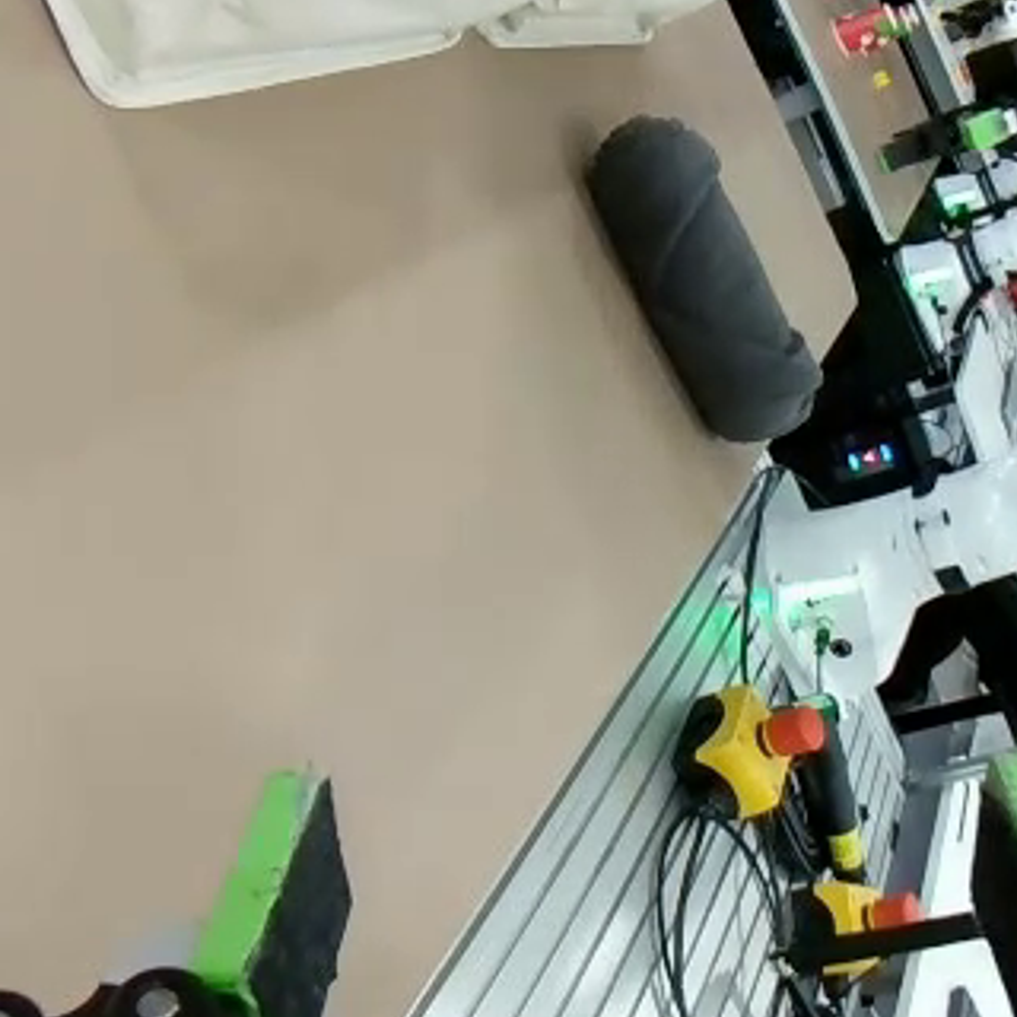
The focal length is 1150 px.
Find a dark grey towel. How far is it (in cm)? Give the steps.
Position in the image: (678, 233)
Opposite edges: (627, 125), (777, 434)
Span in pixels = √((777 − 627)² + (434 − 125)²) = 343 px
Real span ≈ 21.0 cm
Distance = focal length × real span ÷ span in pixels = 1150 × 21.0 ÷ 343 = 70.4 cm
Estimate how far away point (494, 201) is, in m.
0.58
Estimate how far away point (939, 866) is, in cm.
120.4
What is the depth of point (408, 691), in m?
0.42
